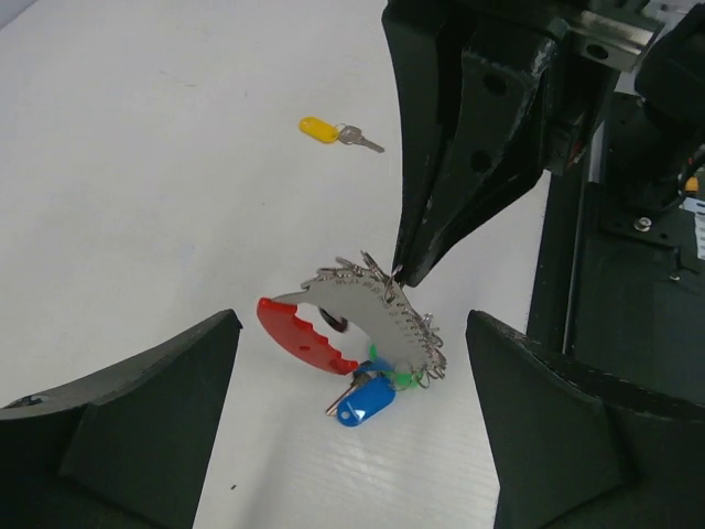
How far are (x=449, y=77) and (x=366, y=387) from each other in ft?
0.76

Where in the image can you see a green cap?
[403,379]

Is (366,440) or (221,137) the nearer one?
(366,440)

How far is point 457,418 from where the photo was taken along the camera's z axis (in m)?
0.32

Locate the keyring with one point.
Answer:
[369,314]

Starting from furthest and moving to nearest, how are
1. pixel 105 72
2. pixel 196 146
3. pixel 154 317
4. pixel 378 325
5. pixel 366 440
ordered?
pixel 105 72
pixel 196 146
pixel 154 317
pixel 366 440
pixel 378 325

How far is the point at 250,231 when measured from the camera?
1.313 feet

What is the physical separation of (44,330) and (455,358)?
0.34 m

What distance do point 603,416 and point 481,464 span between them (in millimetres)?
269

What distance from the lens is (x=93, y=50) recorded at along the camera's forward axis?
0.53 meters

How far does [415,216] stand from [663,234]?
333 mm

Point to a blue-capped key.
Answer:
[366, 401]

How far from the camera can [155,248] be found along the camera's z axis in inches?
15.37

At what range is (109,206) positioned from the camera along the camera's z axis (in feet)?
1.36

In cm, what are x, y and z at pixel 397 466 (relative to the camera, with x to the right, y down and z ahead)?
(3.0, 13.8, 30.5)

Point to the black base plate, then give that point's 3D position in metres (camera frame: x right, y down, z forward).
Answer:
[617, 276], at (0.232, 0.004, 0.378)

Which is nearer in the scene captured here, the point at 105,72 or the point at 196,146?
the point at 196,146

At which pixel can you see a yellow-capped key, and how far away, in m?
(322,130), 0.461 m

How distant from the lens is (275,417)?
1.052 ft

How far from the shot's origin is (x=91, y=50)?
1.752 ft

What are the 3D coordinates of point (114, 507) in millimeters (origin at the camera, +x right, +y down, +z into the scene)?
(-43, 42, 77)

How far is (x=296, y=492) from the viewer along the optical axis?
0.972ft

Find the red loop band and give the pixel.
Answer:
(295,328)
